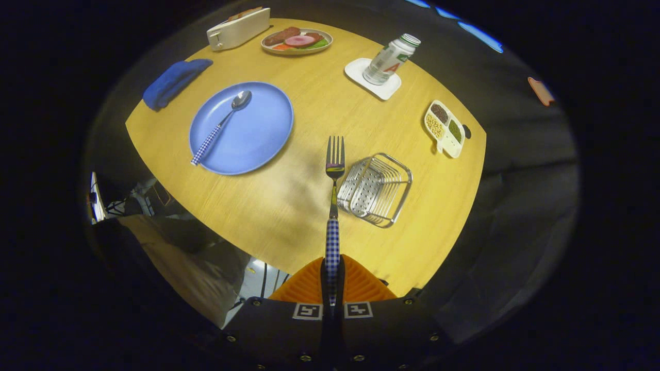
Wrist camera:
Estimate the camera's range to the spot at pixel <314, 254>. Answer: 29.9 cm
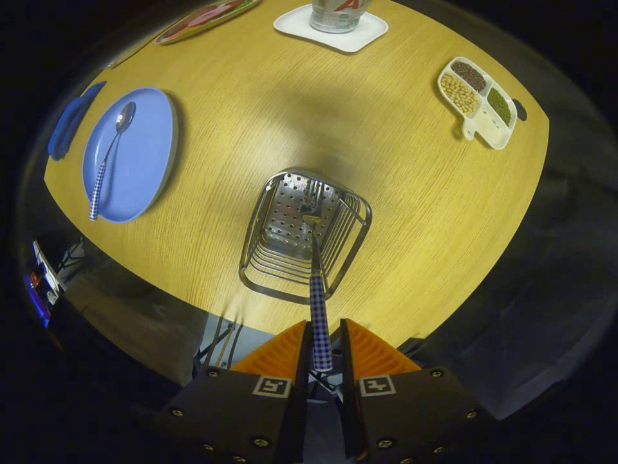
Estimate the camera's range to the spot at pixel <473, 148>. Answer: 20.7 cm
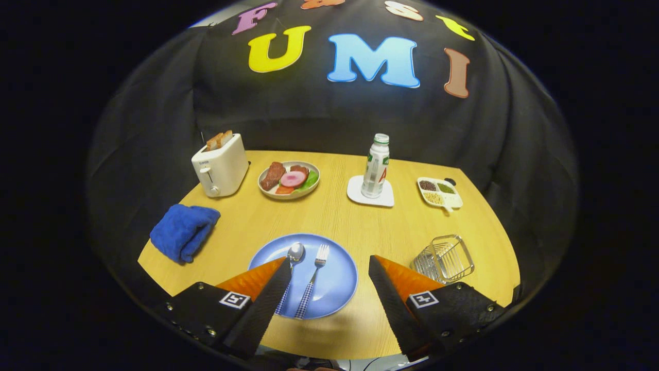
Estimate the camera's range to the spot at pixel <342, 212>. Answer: 44.6 cm
